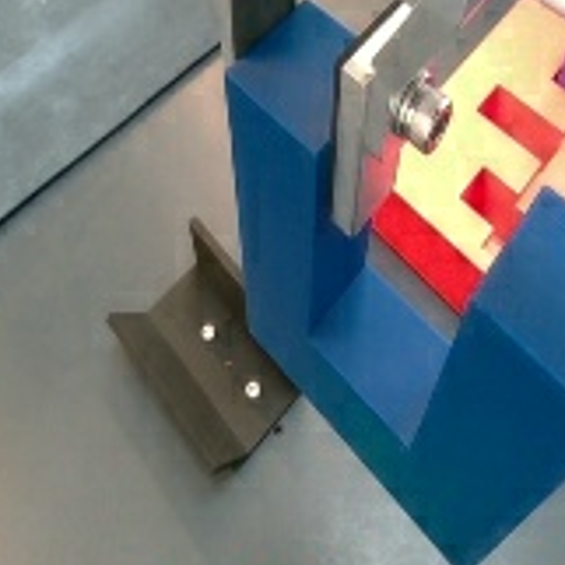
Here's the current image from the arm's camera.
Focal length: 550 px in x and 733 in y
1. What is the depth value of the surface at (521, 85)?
18.1 in
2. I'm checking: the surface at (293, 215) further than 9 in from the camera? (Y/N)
N
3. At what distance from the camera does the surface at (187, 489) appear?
15.0 in
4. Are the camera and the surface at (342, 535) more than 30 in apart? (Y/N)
N
